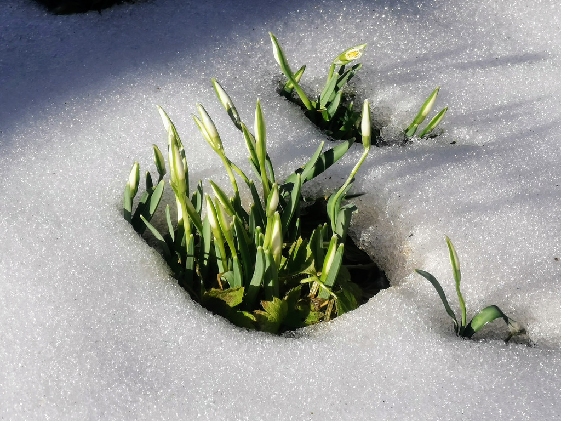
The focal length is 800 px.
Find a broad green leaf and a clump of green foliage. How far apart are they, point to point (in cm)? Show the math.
Broad green leaf: at (441, 296), depth ≈ 65.1 cm
Clump of green foliage: at (253, 236), depth ≈ 70.6 cm
Gap in the image plane ≈ 16.1 cm
Depth gap = 70.6 − 65.1 = 5.5 cm
Total distance = √(gap in the image plane² + depth gap²) = √(16.1² + 5.5²) = 17.0 cm
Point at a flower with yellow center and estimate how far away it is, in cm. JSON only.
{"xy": [350, 55], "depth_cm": 73.7}
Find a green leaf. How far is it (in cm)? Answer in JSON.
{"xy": [287, 70], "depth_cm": 74.0}
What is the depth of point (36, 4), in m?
0.95
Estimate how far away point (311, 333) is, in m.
0.69
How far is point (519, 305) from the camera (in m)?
0.71
